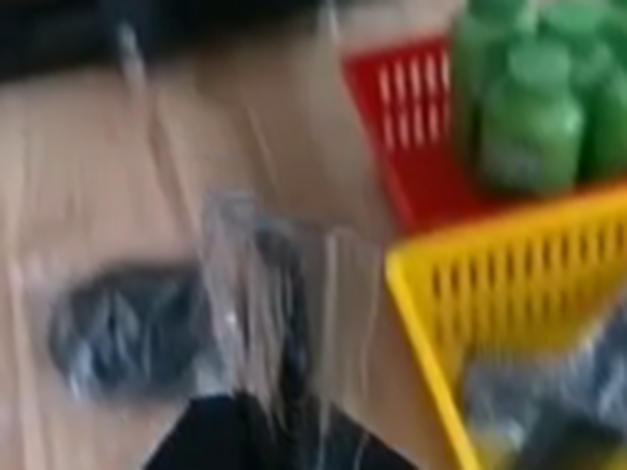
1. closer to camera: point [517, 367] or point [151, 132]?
point [517, 367]
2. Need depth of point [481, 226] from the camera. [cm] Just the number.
40
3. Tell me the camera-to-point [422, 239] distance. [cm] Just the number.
40
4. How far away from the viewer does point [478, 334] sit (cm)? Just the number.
43
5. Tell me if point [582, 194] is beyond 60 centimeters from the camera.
No
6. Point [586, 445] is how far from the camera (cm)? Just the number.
39
